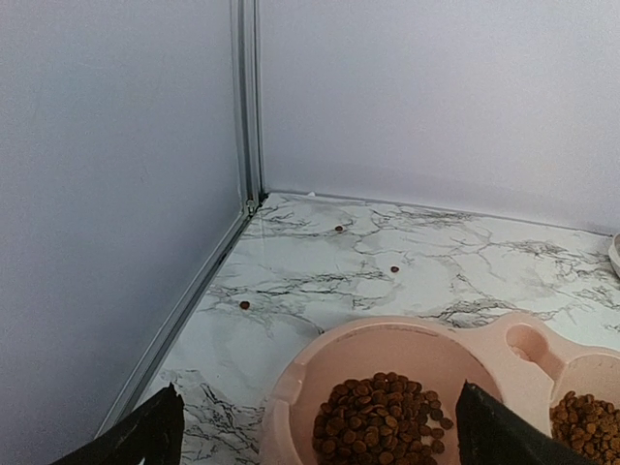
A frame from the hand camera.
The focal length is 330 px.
(1) What's the straight-line gap from fingertip to the pink double bowl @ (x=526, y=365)? Roughly is fine. Reply in plain English.
Solution: The straight-line distance between the gripper tips and the pink double bowl is 155 mm.
